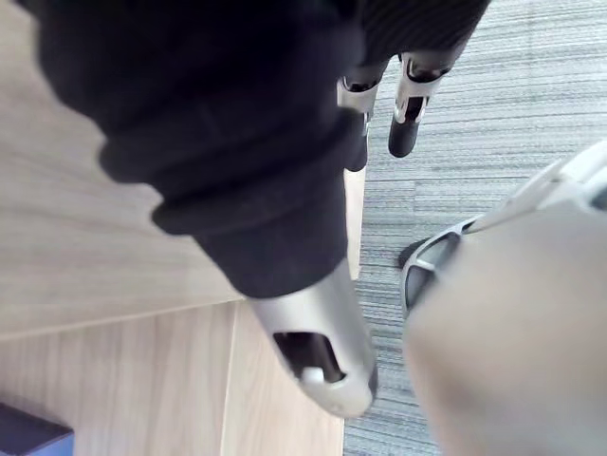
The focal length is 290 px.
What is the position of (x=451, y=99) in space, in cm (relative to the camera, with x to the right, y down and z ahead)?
(31.8, -28.3, 58.9)

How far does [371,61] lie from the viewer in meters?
0.087

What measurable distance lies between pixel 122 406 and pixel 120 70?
0.696 ft

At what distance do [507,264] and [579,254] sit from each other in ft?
0.075

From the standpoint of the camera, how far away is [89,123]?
7.8 centimetres

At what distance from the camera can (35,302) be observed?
0.079m

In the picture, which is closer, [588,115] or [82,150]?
[82,150]

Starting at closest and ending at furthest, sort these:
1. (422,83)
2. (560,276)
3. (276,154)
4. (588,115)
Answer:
(276,154), (560,276), (422,83), (588,115)

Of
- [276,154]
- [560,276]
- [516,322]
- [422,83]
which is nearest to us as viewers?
[276,154]

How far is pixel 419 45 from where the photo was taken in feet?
0.277

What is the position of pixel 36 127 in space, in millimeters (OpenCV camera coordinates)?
(-66, -28, 72)

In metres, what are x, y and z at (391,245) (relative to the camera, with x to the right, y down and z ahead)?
(0.196, 0.015, 0.593)

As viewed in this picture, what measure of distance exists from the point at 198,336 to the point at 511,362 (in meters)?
0.154

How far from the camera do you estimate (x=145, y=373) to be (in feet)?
0.592

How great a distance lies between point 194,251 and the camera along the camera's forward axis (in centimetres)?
10.9

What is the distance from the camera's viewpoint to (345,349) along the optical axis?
0.068 metres

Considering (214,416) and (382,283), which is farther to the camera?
(382,283)

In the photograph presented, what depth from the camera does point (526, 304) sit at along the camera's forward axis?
7.4 centimetres

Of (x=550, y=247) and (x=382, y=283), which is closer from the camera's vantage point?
(x=550, y=247)

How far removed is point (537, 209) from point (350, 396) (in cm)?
11.7

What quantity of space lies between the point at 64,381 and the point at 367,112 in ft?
0.871

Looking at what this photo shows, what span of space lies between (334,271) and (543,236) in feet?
0.339

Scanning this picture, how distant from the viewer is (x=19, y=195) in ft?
0.236
